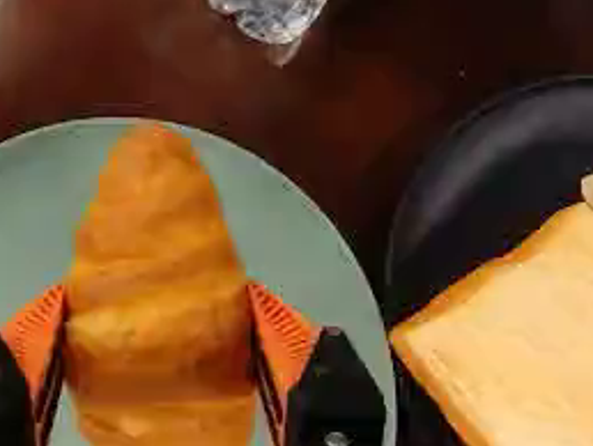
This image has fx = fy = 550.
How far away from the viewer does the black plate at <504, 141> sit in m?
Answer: It's about 0.324 m away.
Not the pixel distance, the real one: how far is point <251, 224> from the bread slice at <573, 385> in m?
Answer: Estimated: 0.151 m.
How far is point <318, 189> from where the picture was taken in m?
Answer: It's 0.307 m away.
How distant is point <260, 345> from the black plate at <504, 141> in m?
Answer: My estimate is 0.218 m.
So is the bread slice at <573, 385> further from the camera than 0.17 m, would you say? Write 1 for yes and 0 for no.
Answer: 1
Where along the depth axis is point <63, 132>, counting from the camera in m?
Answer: Depth: 0.263 m.
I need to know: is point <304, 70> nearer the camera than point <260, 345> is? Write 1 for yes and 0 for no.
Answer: 0
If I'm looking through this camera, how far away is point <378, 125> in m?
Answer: It's 0.325 m away.
